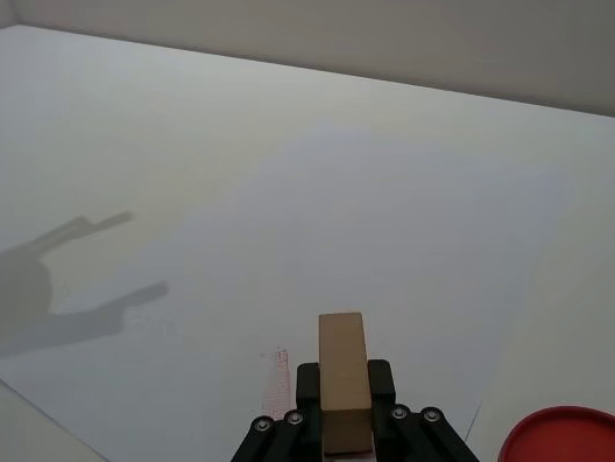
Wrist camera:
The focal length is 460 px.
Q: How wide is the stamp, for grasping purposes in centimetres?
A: About 1.8cm
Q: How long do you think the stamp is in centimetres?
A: About 5.4cm
